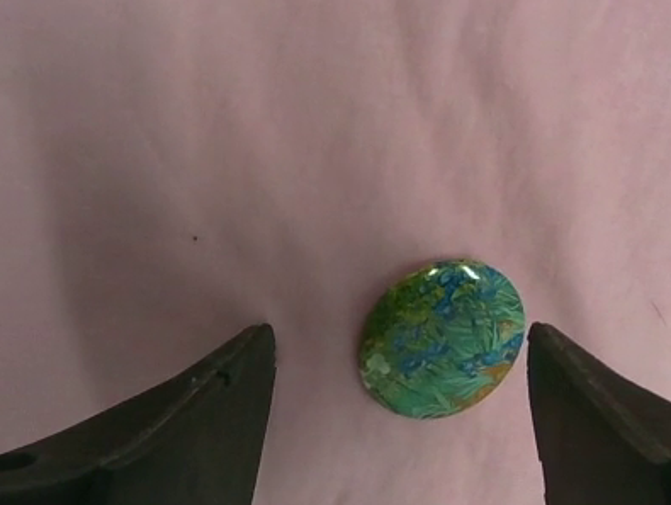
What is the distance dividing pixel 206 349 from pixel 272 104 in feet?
0.181

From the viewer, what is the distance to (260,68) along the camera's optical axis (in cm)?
13.5

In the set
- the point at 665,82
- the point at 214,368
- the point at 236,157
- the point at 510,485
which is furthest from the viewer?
the point at 510,485

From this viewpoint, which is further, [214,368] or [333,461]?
[333,461]

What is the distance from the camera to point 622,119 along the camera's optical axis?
161mm

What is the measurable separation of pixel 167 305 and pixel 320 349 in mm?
36

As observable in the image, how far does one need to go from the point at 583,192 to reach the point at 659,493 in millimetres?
109

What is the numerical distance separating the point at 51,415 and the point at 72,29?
0.078m

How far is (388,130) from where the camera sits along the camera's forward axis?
0.146 metres

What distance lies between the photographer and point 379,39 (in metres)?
0.139

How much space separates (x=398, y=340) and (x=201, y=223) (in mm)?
52

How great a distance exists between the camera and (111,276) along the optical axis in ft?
0.461

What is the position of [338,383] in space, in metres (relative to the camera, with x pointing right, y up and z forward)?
(0.001, -0.032, 0.162)

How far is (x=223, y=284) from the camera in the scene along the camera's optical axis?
0.147 meters

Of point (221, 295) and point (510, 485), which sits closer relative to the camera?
point (221, 295)

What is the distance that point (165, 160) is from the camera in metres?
0.136

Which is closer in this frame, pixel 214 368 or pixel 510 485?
pixel 214 368

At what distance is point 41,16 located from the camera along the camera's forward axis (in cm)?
12.4

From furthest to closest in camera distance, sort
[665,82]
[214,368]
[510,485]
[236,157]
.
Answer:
[510,485]
[665,82]
[236,157]
[214,368]

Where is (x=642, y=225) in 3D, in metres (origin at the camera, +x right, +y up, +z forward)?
(0.083, 0.007, 0.172)

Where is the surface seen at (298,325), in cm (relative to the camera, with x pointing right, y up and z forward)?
(-0.8, -1.7, 15.5)

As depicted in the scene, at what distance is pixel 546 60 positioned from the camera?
0.151 metres

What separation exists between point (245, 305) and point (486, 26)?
0.266ft
